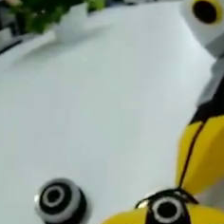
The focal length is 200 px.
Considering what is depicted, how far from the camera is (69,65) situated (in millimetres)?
464

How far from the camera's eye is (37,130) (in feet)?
0.878

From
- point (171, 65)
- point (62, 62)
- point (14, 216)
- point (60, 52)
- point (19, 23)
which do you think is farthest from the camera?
point (19, 23)

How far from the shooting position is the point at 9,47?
211.7cm

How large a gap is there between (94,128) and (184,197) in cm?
14.4

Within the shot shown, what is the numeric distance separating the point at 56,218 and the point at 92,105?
0.176 m

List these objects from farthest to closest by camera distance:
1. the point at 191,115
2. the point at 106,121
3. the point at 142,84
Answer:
the point at 142,84 > the point at 106,121 > the point at 191,115

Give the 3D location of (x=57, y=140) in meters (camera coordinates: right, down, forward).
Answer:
(-0.068, 0.033, 0.239)

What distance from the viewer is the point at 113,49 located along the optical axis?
49.0 cm

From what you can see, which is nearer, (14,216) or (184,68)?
(14,216)

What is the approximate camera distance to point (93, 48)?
541mm

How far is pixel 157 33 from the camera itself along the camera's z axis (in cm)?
55.2

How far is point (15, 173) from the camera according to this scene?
20.8 cm

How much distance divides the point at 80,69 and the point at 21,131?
0.198m

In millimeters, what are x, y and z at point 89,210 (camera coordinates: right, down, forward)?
(-22, 79, 152)

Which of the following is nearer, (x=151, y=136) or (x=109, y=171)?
(x=109, y=171)

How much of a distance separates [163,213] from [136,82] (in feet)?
0.733

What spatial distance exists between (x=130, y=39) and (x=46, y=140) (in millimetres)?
407

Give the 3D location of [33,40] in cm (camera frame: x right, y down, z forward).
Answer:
(-47.7, -40.5, 106.7)

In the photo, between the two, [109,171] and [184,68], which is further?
[184,68]

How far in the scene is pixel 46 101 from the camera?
33.7 cm

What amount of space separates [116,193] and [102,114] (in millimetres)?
120

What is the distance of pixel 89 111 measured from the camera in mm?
274
